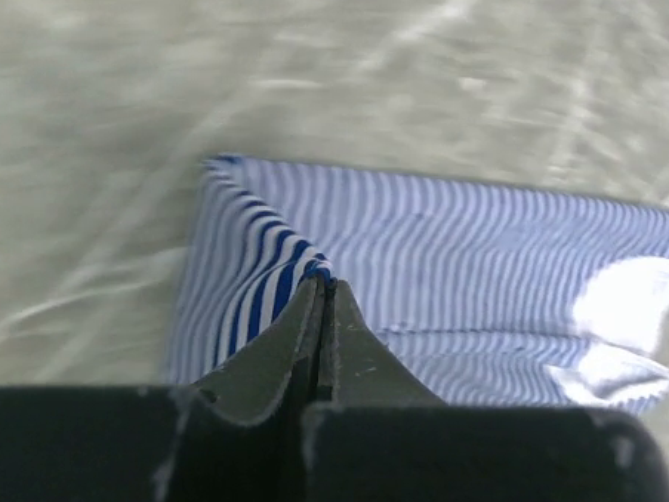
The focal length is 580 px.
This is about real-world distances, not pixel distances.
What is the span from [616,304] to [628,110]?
15.6cm

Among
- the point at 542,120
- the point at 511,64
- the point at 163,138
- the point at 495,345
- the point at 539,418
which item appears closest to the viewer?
the point at 539,418

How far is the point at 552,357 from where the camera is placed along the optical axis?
42.6 cm

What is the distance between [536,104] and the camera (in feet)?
1.119

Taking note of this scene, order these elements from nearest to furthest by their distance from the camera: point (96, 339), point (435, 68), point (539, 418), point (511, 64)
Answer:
point (539, 418), point (96, 339), point (435, 68), point (511, 64)

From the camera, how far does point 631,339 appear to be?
1.576 feet

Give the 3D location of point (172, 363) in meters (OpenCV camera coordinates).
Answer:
(-0.077, 0.053, 0.281)

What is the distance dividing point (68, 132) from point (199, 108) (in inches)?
2.12

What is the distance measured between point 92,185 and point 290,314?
0.544 ft

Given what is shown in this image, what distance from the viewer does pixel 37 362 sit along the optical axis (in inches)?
10.38

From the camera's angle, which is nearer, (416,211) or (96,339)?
(96,339)

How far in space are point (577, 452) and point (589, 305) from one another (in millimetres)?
441

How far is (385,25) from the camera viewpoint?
279 mm

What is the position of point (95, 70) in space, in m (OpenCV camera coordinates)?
(-0.095, -0.072, 0.230)

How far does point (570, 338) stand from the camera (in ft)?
1.412

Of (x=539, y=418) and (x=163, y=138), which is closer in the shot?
(x=539, y=418)

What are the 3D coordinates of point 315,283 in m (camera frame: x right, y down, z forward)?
(-0.004, 0.008, 0.138)

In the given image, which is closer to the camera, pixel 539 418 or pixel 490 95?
pixel 539 418

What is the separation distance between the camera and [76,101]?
231 millimetres

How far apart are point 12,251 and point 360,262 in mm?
168

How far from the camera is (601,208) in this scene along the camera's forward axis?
0.400m

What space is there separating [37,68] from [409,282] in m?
0.220

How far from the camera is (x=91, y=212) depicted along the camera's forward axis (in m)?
0.250
